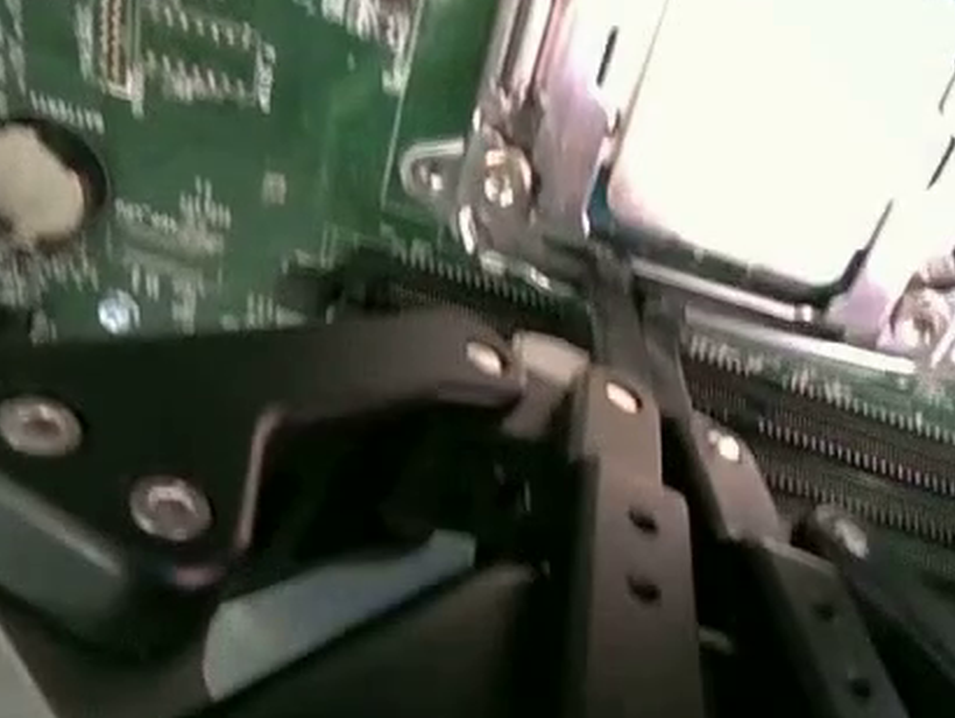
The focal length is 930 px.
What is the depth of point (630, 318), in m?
0.14
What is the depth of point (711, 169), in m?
0.14
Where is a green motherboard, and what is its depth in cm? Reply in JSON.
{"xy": [224, 50], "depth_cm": 14.5}
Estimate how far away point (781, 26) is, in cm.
12.3
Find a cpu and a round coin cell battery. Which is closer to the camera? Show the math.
Cpu: at (795, 99), depth ≈ 12.8 cm
Round coin cell battery: at (33, 182), depth ≈ 15.6 cm
Compare the depths: 12.8 < 15.6
Answer: cpu
